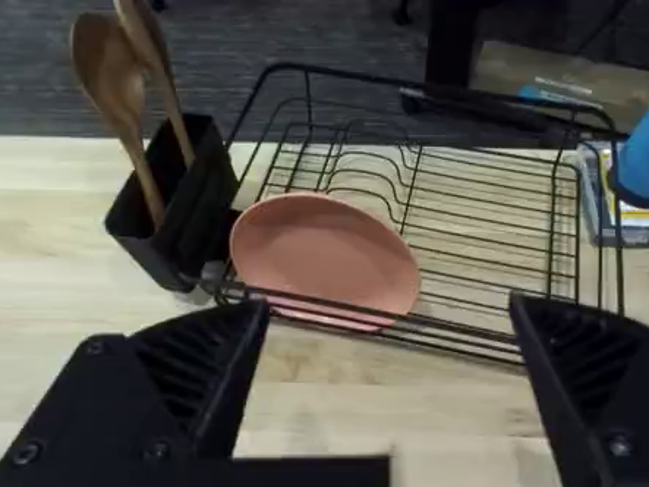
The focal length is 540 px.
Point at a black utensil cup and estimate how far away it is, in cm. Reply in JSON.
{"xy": [172, 250], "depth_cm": 47.8}
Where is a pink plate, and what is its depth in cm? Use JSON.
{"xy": [314, 250], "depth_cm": 49.0}
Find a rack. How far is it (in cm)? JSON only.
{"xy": [490, 219], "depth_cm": 62.5}
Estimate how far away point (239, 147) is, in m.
0.69
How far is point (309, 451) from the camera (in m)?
0.48
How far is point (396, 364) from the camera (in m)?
0.53
